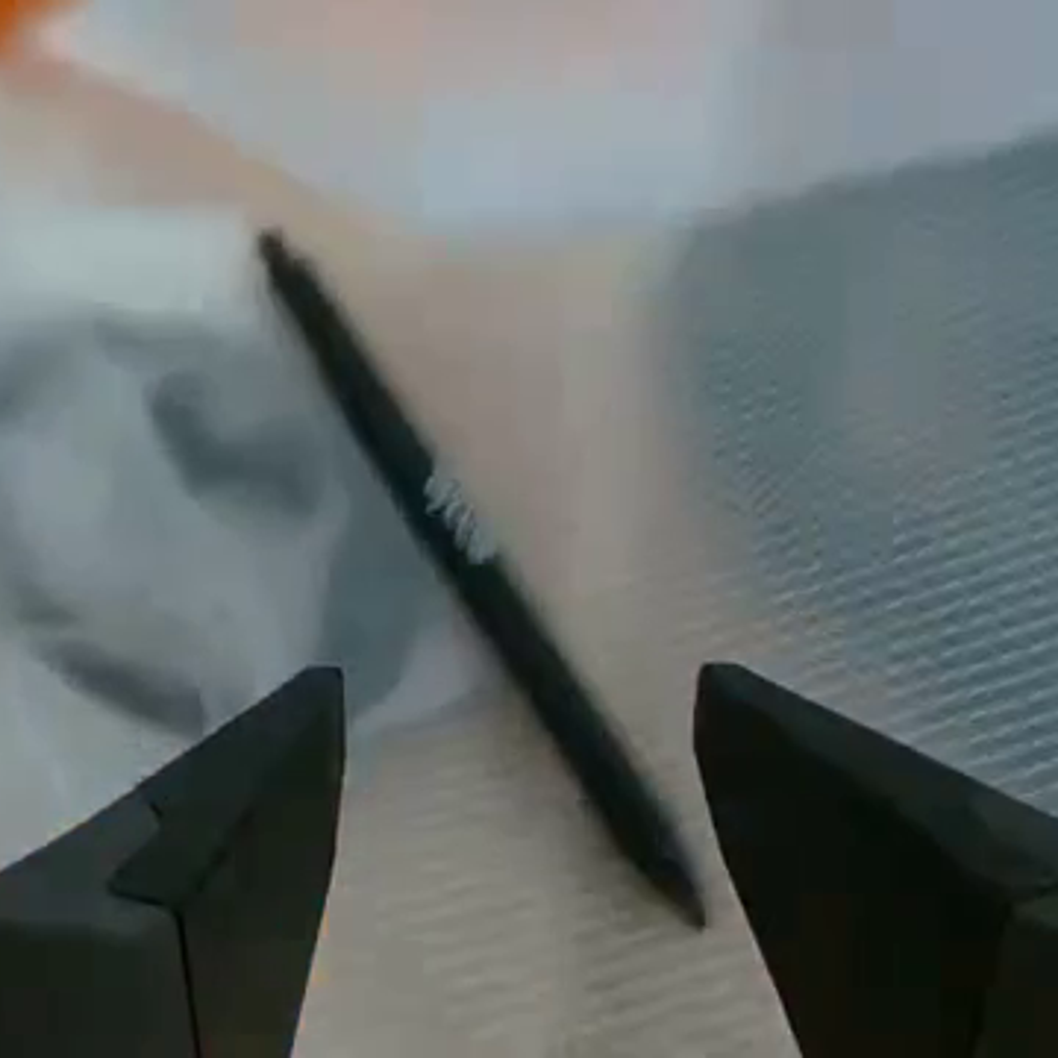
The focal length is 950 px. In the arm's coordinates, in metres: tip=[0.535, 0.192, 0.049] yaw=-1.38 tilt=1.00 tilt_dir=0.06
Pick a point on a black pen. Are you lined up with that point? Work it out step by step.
Black pen: pixel (427, 495)
Going straight down, the gripper lands at: (436, 834)
Offset right in the picture: about -0.003 m
Offset up in the picture: about 0.062 m
Picture right, in the arm's axes = (cos(yaw), sin(yaw)) = (cos(-1.38), sin(-1.38)) = (0.190, -0.982)
Picture up, in the arm's axes = (-sin(yaw), cos(yaw)) = (0.982, 0.190)
Move = offset right * picture right + offset up * picture up = -0.003 * (0.190, -0.982) + 0.062 * (0.982, 0.190) = (0.060, 0.015) m
Goal = tip + move = (0.535, 0.192) + (0.060, 0.015) = (0.595, 0.207) m
Length of the move = sqrt(0.060^2 + 0.015^2) = 0.062 m
Lined up (within 0.02 m)? 0.062 >= 0.02, so no
